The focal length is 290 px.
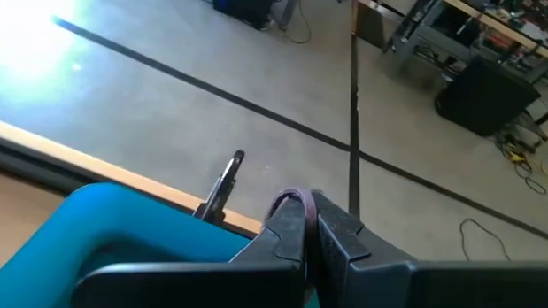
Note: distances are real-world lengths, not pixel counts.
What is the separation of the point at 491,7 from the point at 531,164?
1611 millimetres

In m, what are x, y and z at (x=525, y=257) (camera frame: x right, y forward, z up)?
(1.676, 1.853, -0.694)

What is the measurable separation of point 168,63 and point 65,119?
70.1 cm

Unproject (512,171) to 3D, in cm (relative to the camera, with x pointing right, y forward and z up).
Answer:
(221.6, 258.7, -16.0)

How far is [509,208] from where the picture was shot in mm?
2168

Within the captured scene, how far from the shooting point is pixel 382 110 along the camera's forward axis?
2402mm

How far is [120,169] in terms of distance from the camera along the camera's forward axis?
0.857ft

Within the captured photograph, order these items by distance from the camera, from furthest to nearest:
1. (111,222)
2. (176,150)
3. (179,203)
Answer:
1. (176,150)
2. (179,203)
3. (111,222)

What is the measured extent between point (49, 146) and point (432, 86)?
11.953 ft

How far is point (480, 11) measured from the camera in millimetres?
2341

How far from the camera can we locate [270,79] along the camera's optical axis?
81.52 inches

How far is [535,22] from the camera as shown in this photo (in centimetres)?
265.0

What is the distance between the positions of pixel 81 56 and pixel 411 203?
2.083 meters

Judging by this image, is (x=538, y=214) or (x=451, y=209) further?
(x=538, y=214)

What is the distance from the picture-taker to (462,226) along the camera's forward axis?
1.812 meters

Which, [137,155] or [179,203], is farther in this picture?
[137,155]

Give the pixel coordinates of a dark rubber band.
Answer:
(310, 209)

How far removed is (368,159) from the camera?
1.895 m
